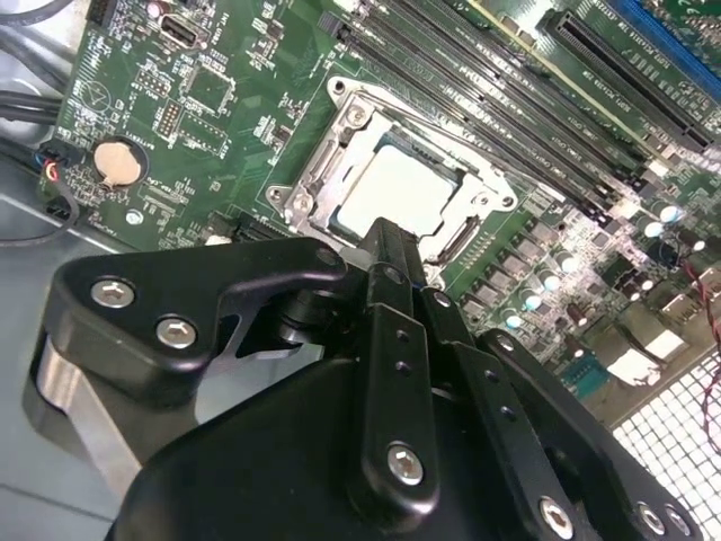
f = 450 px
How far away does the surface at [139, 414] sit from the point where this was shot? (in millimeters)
66
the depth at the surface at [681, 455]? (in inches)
8.1
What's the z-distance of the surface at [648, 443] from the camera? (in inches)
8.7
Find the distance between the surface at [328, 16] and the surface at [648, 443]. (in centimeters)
24.5
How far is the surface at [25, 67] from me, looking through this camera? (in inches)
7.8
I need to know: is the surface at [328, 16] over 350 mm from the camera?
no
